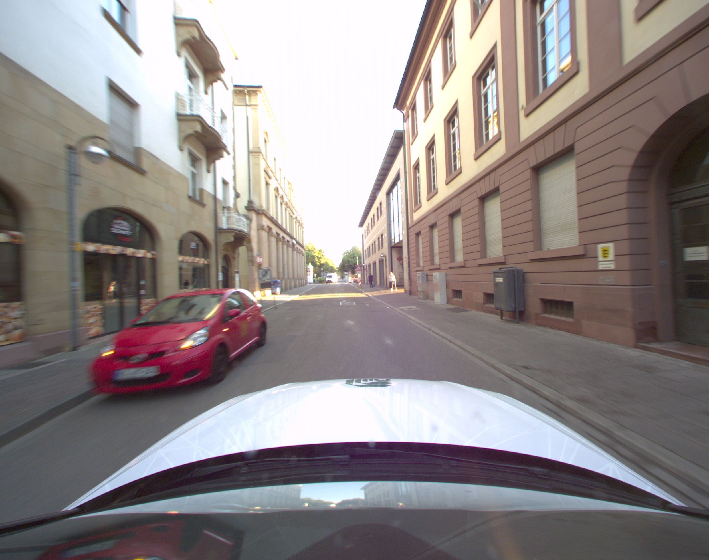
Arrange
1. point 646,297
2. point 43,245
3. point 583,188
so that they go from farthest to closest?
point 43,245 → point 583,188 → point 646,297

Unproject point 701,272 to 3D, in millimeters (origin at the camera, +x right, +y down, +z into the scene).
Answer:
(6601, -149, 5016)

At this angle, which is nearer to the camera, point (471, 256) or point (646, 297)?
point (646, 297)

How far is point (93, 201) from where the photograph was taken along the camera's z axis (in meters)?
7.37

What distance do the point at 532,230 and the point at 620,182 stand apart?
232 cm

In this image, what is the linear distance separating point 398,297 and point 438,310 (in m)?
6.96

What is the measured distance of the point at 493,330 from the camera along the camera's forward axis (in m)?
6.70

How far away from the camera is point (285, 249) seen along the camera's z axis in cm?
3407

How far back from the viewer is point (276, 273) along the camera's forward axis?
28352 millimetres

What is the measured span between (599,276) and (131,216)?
1310 cm

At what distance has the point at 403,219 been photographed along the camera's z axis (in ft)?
67.5

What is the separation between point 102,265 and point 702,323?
1303 centimetres

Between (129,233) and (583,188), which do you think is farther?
(129,233)

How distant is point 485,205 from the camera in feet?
31.4

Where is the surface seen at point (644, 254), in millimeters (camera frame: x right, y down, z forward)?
(5172, -455, 4727)

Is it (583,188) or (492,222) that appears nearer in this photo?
(583,188)

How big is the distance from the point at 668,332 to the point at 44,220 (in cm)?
1243

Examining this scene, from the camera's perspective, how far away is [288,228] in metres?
37.4

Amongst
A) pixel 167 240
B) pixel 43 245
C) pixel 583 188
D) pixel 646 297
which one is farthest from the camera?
pixel 167 240

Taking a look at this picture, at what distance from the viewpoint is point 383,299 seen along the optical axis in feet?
58.0

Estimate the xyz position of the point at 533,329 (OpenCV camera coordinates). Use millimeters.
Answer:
(4268, 1153, 6453)

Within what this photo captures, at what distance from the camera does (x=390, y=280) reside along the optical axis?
958 inches

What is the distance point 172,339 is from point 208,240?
11124 millimetres
